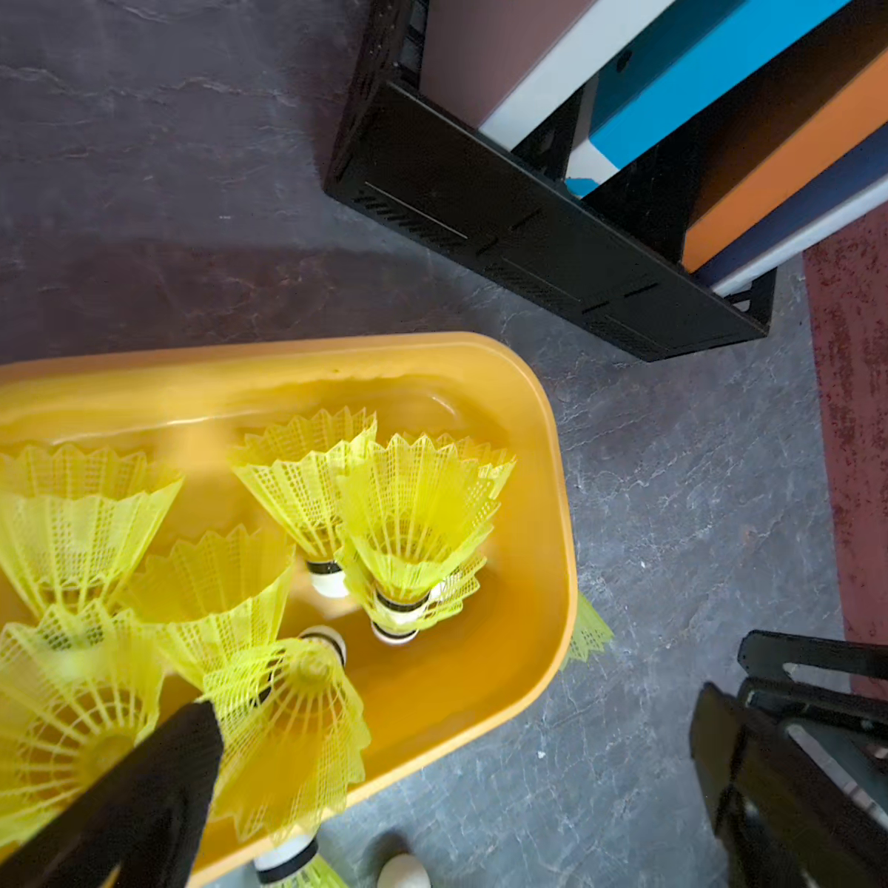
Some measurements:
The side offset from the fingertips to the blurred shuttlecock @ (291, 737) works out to 6.8 centimeters to the left.
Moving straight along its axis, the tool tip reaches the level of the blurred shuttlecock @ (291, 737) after 7.0 centimeters.
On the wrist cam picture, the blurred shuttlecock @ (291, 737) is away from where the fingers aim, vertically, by 10.7 centimeters down.
